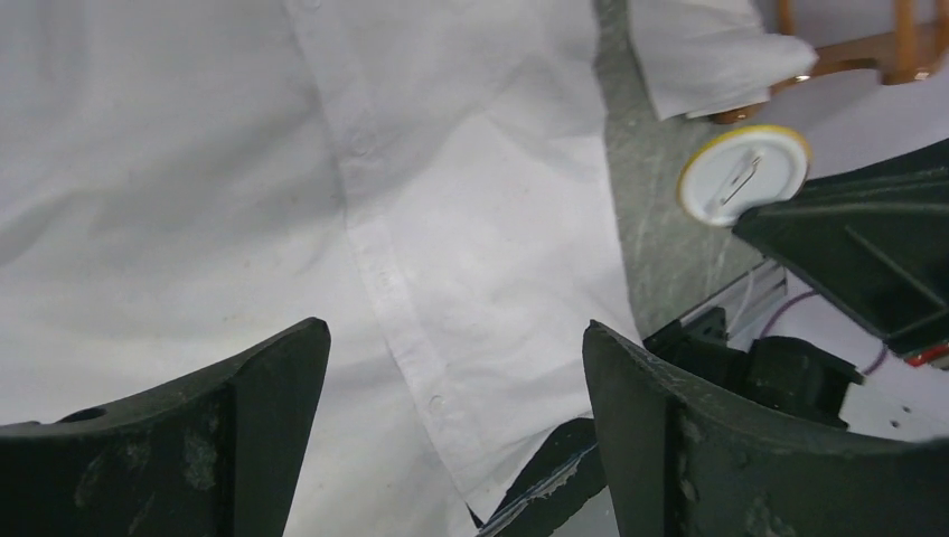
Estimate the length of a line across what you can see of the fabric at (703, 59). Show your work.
Physical size ≈ 16.1 cm
Edges: (639, 59), (816, 59)
Size in pixels = 816 - 639 = 177 px
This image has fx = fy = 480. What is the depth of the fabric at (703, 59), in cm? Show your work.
Depth = focal length × physical size / size in pixels = 480 × 16.1 / 177 = 43.7 cm
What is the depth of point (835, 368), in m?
0.406
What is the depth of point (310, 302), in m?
0.273
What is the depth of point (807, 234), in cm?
17.6
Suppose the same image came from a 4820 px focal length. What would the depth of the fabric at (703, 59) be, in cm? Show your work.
Depth = focal length × physical size / size in pixels = 4820 × 16.1 / 177 = 438.4 cm
